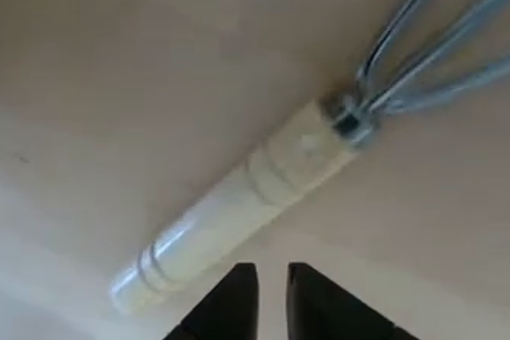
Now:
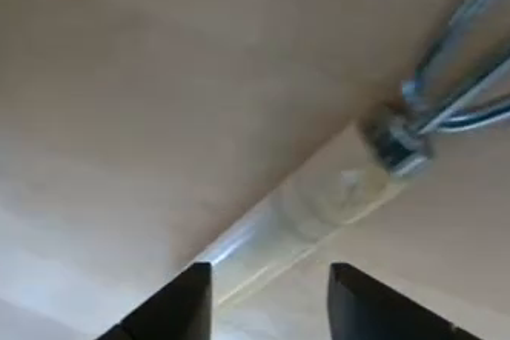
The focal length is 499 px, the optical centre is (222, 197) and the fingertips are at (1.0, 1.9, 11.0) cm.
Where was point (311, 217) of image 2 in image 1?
[274, 178]
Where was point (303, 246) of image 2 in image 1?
[266, 209]
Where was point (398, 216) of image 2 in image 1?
[348, 189]
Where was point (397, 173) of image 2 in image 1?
[350, 141]
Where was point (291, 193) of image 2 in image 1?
[258, 159]
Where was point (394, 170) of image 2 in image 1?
[347, 138]
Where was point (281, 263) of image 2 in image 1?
[244, 229]
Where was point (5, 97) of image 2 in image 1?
[6, 74]
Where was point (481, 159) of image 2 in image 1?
[418, 137]
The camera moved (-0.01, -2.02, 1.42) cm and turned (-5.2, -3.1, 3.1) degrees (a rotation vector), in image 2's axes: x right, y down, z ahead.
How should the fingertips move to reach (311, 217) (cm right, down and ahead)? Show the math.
Same point in image 1: (274, 178)
Lens distortion: small
With the camera's turn undone = (274, 178) rotated by (5.2, 3.1, -3.1) degrees = (300, 128)
Shift in y = 128 - 217 = -89 px
Pixels from centre = 128 - 197 = -69 px
Depth = (focal length * move down - pixels from centre * move ahead) / shift = (499 * (-2.02) - (-69) * 1.42) / (-89) = (-1007.98 - (-97.98)) / (-89) = -910 / (-89) = 10.2 cm
Right of the camera = (x - centre x) * depth / focal length = (311 - 222) * 10.2 / 499 = 1.8 cm
Down from the camera = (y - centre y) * depth / focal length = (217 - 197) * 10.2 / 499 = 0.4 cm
Offset = (right, down, depth) - fingertips = (1.8, 0.4, 10.2) - (1.0, 1.9, 11.0) = (0.8, -1.5, -0.8) cm
If I closed now, would that point be between the fingertips? maybe
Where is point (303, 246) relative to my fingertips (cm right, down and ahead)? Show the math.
Same point in image 1: (266, 209)
Lens distortion: small
With the camera's turn undone = (266, 209) rotated by (5.2, 3.1, -3.1) degrees = (293, 160)
Shift in y = 160 - 246 = -86 px
Pixels from centre = 160 - 197 = -37 px
Depth = (focal length * move down - pixels from centre * move ahead) / shift = (499 * (-2.02) - (-37) * 1.42) / (-86) = (-1007.98 - (-52.54)) / (-86) = -955.44 / (-86) = 11.1 cm
Right of the camera = (x - centre x) * depth / focal length = (303 - 222) * 11.1 / 499 = 1.8 cm
Down from the camera = (y - centre y) * depth / focal length = (246 - 197) * 11.1 / 499 = 1.1 cm
Offset = (right, down, depth) - fingertips = (1.8, 1.1, 11.1) - (1.0, 1.9, 11.0) = (0.8, -0.8, 0.1) cm
If I closed now, would that point be between the fingertips? yes
